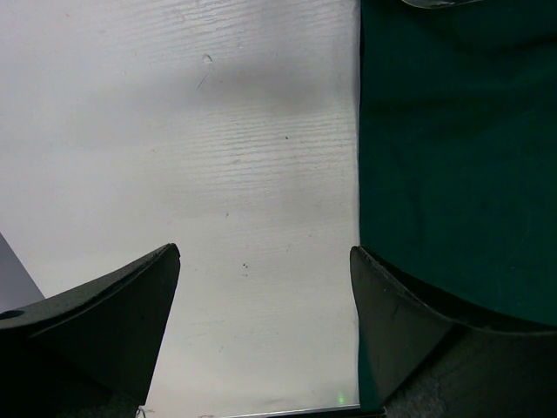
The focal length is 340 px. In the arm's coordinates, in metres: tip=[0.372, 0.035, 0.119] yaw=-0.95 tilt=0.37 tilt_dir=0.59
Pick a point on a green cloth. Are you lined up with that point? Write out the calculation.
Green cloth: pixel (459, 102)
Where the gripper would land: (269, 163)
Error right in the image: about 0.117 m
Error up in the image: about 0.045 m
Image right, in the arm's axes = (cos(yaw), sin(yaw)) = (cos(-0.95), sin(-0.95)) = (0.582, -0.813)
Image up, in the arm's axes = (-sin(yaw), cos(yaw)) = (0.813, 0.582)
Move = error right * image right + error up * image up = 0.117 * (0.582, -0.813) + 0.045 * (0.813, 0.582) = (0.105, -0.069) m
Goal = tip + move = (0.372, 0.035) + (0.105, -0.069) = (0.477, -0.034) m
Length of the move = sqrt(0.105^2 + (-0.069)^2) = 0.126 m
Lined up (within 0.02 m)? 0.126 >= 0.02, so no
